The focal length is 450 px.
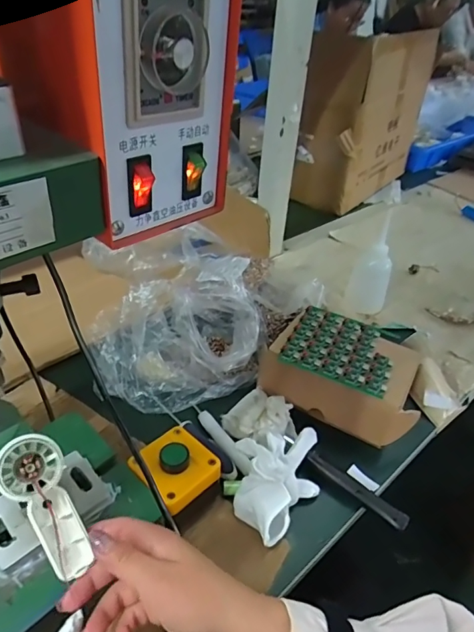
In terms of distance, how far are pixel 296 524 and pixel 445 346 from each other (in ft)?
1.245

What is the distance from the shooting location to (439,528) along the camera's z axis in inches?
43.23

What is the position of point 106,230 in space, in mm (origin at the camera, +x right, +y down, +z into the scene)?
(-65, -43, 225)

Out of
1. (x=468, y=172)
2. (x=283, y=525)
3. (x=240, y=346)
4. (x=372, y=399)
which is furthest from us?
(x=468, y=172)

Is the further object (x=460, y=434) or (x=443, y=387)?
(x=460, y=434)

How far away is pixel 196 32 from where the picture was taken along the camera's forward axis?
208 millimetres

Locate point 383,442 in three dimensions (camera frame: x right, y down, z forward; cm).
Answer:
(16.4, 14.1, 50.6)

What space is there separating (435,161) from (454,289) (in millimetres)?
754

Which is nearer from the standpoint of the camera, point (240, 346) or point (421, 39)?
point (240, 346)

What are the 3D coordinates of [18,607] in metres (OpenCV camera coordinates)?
(-0.161, 0.216, 0.334)

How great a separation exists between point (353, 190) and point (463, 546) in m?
0.870

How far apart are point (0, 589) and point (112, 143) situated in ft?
1.103

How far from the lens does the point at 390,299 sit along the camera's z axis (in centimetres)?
77.2

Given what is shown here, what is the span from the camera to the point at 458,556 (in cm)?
106.4

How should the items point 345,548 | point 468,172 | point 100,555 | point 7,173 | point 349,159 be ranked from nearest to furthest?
point 7,173 < point 100,555 < point 349,159 < point 345,548 < point 468,172

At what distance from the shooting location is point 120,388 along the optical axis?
523mm

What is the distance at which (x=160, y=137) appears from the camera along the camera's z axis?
0.743ft

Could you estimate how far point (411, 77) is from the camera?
1.043 m

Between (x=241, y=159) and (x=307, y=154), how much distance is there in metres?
0.227

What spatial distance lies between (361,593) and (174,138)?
125.4cm

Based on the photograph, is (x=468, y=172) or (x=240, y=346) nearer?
(x=240, y=346)

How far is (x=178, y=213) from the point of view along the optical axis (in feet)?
0.864

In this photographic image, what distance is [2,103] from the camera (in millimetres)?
182
